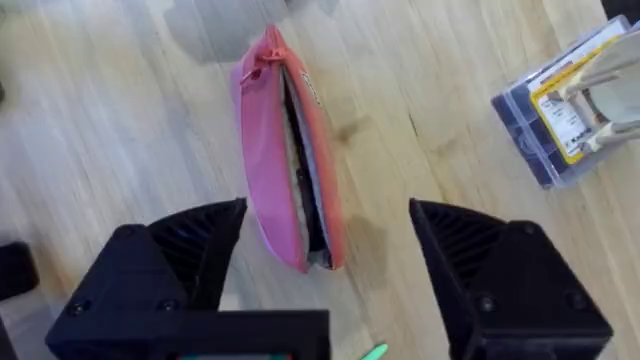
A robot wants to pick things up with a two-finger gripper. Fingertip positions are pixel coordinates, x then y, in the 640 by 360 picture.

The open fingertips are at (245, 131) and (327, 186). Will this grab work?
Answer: No

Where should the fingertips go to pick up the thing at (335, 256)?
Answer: [[237, 163], [333, 145]]

